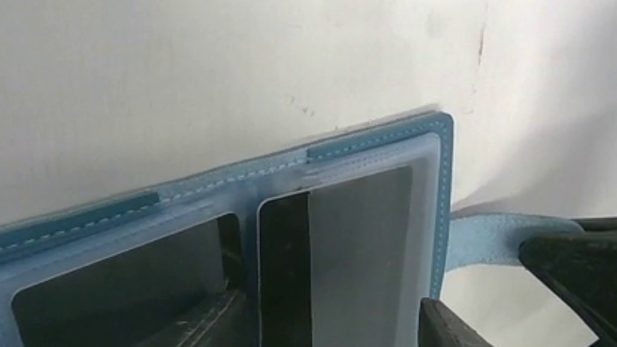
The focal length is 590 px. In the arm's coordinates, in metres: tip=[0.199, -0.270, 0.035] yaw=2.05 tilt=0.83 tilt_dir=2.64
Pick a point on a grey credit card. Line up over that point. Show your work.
Grey credit card: at (350, 280)
Going straight down, the gripper lands at: (285, 275)
Error right in the picture ~ 0.024 m
Error up in the picture ~ -0.010 m
Picture right, in the arm's axes = (cos(yaw), sin(yaw)) = (cos(2.05), sin(2.05)) = (-0.461, 0.887)
Picture up, in the arm's axes = (-sin(yaw), cos(yaw)) = (-0.887, -0.461)
Move = error right * picture right + error up * picture up = 0.024 * (-0.461, 0.887) + (-0.010) * (-0.887, -0.461) = (-0.002, 0.026) m
Target = tip + move = (0.199, -0.270) + (-0.002, 0.026) = (0.197, -0.244) m
Length of the move = sqrt((-0.002)**2 + 0.026**2) = 0.026 m
Lined up before the move (within 0.02 m)? 0.026 >= 0.02, so no
